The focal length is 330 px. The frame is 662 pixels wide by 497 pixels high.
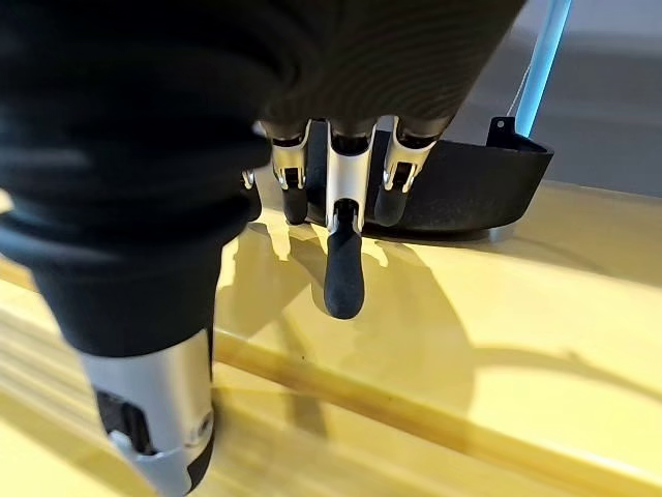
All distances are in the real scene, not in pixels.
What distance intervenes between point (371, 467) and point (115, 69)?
0.112m

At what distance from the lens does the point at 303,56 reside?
57 mm

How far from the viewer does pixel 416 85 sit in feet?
0.239

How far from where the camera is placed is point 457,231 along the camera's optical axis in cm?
21.3

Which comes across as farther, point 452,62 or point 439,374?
point 439,374

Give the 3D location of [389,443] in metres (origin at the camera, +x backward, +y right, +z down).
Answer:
(-0.104, 0.023, 0.057)

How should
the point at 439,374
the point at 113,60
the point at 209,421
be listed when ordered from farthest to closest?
1. the point at 439,374
2. the point at 209,421
3. the point at 113,60

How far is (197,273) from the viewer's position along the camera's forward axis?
2.47 inches

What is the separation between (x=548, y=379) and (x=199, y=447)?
12.6 centimetres

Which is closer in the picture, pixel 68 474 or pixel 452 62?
pixel 452 62

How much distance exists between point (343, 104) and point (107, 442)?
131 millimetres

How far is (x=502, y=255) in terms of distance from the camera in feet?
0.678

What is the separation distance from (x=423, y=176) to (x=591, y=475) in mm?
153

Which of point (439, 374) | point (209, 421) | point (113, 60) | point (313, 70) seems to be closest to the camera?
point (113, 60)

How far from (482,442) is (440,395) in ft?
0.059

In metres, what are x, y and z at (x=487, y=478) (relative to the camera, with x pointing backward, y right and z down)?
(-0.097, 0.051, 0.063)

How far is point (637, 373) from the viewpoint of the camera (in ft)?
0.421

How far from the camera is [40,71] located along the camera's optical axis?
40mm

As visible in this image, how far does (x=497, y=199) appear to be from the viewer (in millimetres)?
203

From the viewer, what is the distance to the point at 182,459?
0.083 m

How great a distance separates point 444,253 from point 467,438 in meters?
0.120

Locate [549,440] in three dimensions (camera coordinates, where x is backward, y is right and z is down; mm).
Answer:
(-106, 76, 57)
